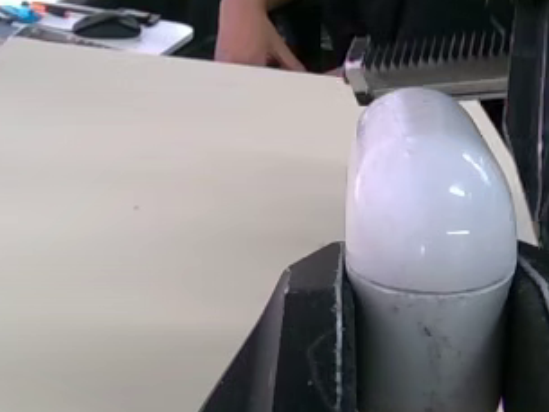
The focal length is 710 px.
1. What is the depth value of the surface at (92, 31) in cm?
105.3 centimeters
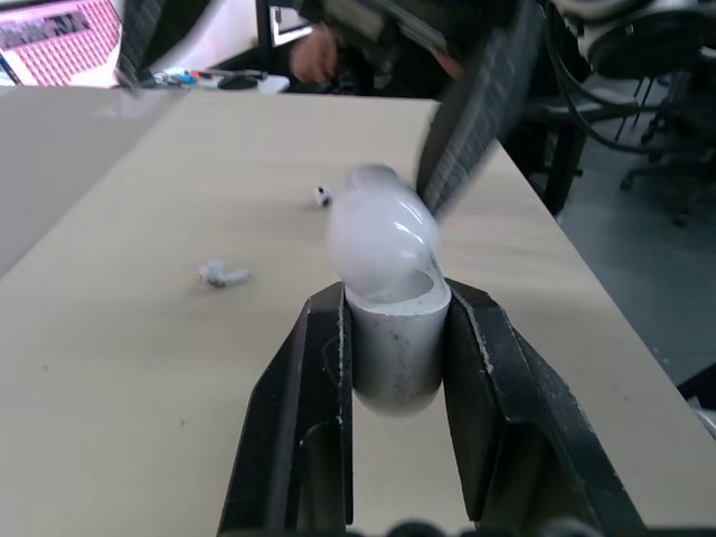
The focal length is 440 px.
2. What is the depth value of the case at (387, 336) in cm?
7.7 centimeters
